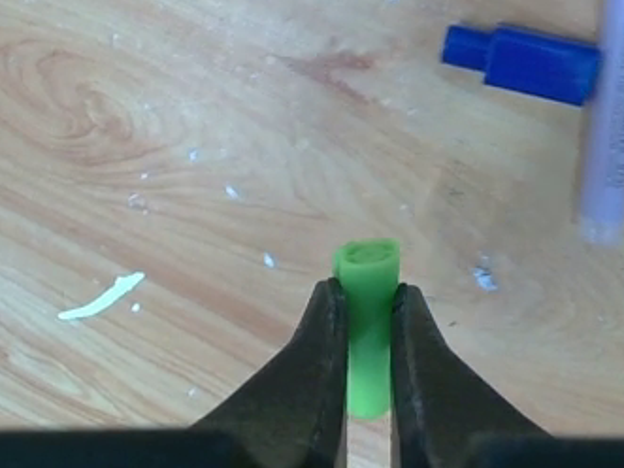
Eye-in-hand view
Input: In a horizontally flipped print of this photo, which half, right or left, should you tell a friend to check for the blue cap located at (x=555, y=66)?
Output: left
Input: If we want the lime-green cap located at (x=370, y=263) and the blue cap located at (x=555, y=66) less likely to touch, which way should the blue cap located at (x=555, y=66) be nudged sideways in the picture, left or right?
Output: right
